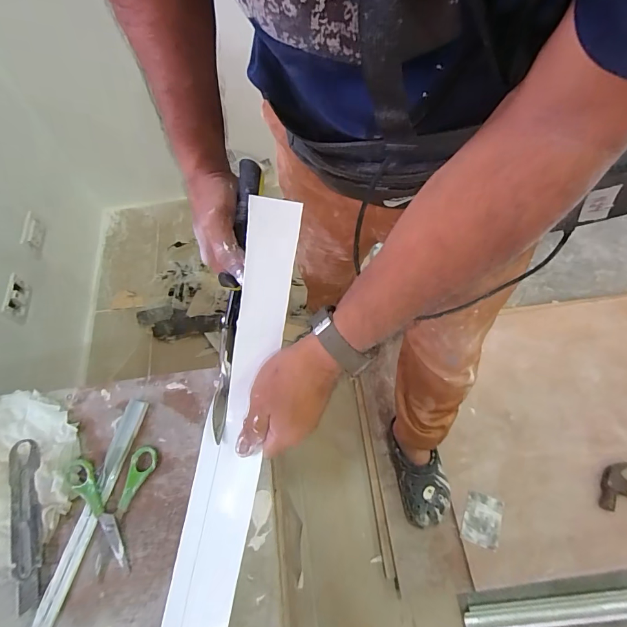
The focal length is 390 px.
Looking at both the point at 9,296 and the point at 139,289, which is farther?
the point at 139,289

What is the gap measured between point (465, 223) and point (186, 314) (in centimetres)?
102.8

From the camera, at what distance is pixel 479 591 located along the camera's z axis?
79.5 centimetres

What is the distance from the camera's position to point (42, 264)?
1.015 m

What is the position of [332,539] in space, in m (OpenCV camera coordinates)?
(0.043, 0.512, 0.875)

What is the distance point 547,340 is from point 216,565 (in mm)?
1035

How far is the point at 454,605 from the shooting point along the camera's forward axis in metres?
0.818

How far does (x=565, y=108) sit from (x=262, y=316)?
241 mm

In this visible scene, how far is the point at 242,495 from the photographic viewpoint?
33.8 cm

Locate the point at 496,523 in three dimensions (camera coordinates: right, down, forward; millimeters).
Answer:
(400, 460, 843)

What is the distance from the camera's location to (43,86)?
3.585 ft

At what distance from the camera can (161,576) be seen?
1.233ft

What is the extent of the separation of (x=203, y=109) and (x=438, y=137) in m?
0.203

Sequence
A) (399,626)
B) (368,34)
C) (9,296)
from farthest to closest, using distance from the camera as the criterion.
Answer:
(9,296) → (399,626) → (368,34)

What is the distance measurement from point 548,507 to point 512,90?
0.928 metres

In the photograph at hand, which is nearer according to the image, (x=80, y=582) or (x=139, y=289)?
(x=80, y=582)

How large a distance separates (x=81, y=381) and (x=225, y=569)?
95.8cm

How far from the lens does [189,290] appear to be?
3.798 ft

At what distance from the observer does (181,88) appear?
0.316 meters

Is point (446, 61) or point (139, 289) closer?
point (446, 61)

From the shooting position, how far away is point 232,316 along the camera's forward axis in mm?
338

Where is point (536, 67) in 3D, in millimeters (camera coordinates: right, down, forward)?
(119, -131, 206)

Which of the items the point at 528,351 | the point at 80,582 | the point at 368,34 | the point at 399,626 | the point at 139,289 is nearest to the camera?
the point at 368,34
